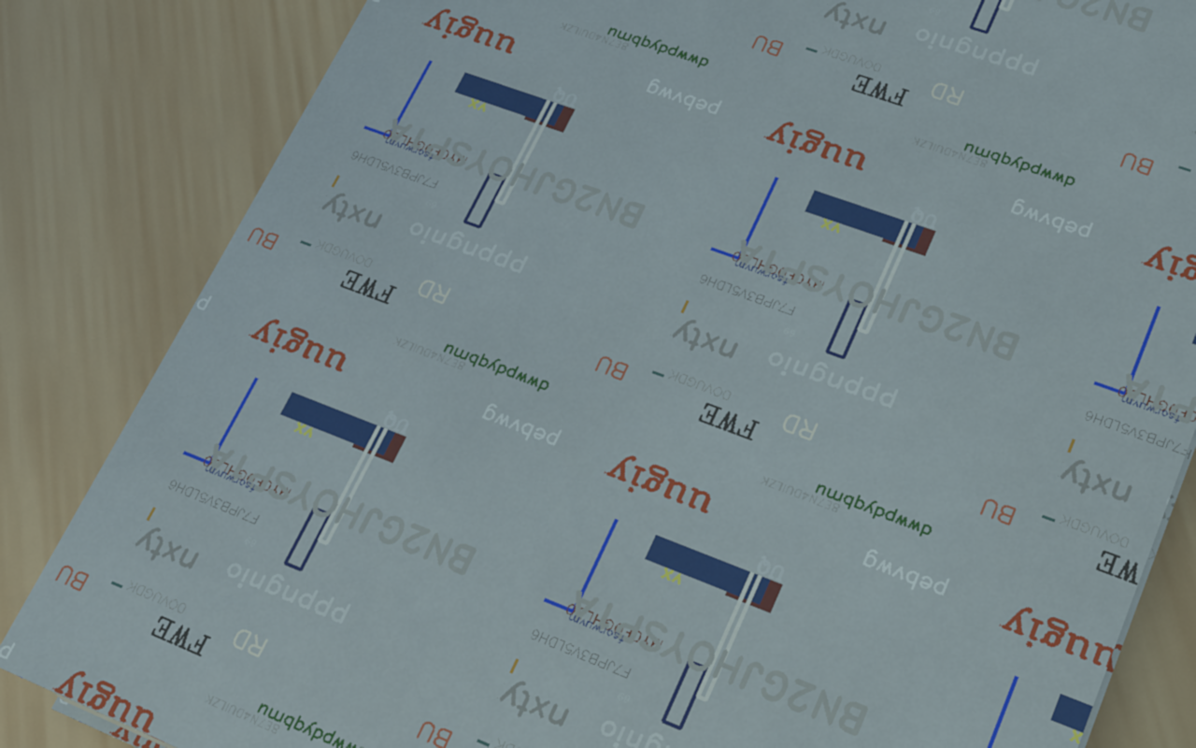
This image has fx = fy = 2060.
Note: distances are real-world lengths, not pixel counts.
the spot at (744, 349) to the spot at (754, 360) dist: 3 mm
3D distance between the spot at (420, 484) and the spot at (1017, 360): 100 mm
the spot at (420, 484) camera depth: 339 mm
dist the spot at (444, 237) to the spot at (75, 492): 85 mm
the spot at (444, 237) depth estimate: 357 mm
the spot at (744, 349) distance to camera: 342 mm
